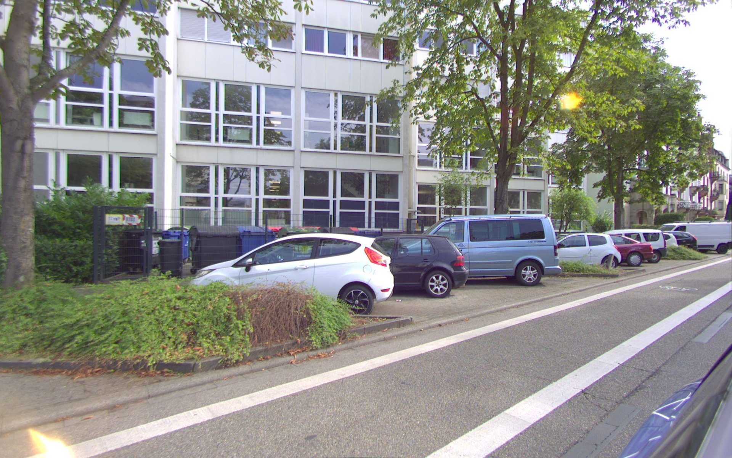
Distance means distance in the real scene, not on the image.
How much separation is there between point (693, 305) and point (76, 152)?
63.5 ft

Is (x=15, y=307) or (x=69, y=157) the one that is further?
(x=69, y=157)

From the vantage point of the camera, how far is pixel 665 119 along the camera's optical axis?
19962 millimetres

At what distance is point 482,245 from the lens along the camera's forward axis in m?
10.7

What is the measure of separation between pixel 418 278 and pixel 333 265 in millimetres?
2781

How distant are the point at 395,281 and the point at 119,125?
1345 centimetres

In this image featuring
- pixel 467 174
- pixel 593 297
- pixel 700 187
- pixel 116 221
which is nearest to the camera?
pixel 593 297

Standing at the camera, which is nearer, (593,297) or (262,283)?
(262,283)

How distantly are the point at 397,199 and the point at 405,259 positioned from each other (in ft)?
35.2

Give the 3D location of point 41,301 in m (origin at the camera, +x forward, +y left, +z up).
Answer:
(5.19, 4.39, -1.01)

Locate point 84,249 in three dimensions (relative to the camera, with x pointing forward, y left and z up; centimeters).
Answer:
(921, 672, -58)

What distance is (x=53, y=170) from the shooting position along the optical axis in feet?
56.0

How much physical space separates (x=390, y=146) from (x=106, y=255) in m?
13.3

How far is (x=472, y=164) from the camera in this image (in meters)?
26.1

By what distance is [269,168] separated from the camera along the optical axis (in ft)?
63.8

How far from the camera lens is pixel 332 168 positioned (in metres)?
18.5

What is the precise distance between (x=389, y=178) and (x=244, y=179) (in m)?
8.50

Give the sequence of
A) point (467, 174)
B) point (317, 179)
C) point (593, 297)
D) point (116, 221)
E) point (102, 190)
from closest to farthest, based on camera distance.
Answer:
point (593, 297), point (116, 221), point (102, 190), point (317, 179), point (467, 174)

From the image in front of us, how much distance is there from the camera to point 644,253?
1657 cm

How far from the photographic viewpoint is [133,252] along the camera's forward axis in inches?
449

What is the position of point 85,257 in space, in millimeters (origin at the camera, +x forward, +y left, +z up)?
(9166, 6682, -757)

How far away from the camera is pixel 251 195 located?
17.6 metres

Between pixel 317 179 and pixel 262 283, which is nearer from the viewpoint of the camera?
pixel 262 283
